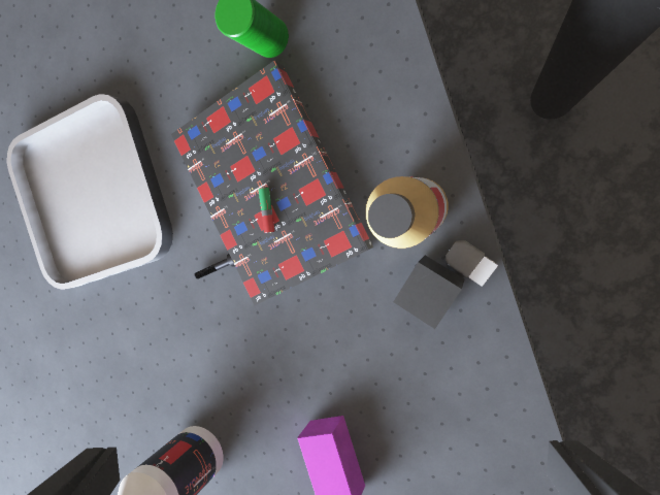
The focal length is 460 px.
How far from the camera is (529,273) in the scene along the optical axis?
1.077 metres

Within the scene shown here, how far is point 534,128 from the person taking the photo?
103.3 centimetres

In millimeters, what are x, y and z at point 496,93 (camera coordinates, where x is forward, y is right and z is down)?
(1049, 379, -350)

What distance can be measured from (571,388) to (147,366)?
0.959 meters

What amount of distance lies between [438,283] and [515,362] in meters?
0.111

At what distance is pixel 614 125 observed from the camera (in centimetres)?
98.2

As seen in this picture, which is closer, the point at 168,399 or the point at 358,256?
the point at 358,256

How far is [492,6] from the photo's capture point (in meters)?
1.029

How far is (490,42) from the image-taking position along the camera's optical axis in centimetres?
104.0

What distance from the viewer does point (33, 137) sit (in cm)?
56.2

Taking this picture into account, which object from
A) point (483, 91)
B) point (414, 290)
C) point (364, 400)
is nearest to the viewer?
point (414, 290)

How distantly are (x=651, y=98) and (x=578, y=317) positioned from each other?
1.600 feet

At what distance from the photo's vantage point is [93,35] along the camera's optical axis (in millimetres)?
527

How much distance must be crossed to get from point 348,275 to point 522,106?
30.91 inches

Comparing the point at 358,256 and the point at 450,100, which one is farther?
the point at 358,256

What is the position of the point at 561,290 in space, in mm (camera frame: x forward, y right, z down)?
(1059, 531, 98)

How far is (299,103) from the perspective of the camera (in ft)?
1.470
